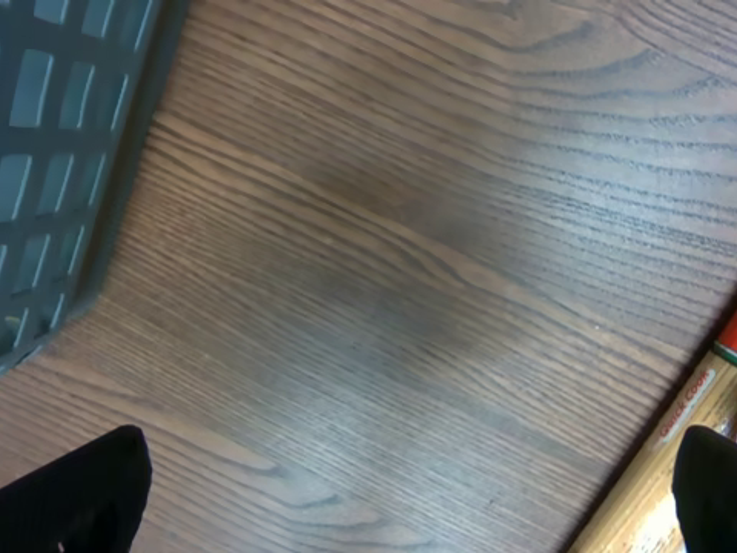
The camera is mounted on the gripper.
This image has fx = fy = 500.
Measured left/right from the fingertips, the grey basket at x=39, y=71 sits 12.2 centimetres left.
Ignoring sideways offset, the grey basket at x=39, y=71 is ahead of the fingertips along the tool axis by 10.9 centimetres.
